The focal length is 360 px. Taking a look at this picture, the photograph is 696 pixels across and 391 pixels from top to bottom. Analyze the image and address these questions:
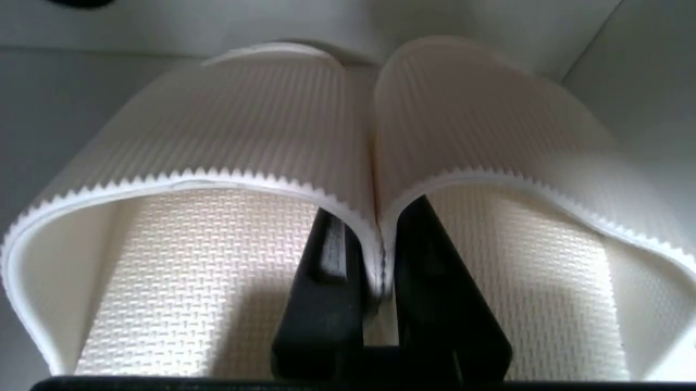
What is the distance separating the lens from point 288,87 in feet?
0.40

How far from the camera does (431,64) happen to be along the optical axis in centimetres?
13.8

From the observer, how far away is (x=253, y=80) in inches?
4.85

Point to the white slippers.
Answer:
(218, 163)
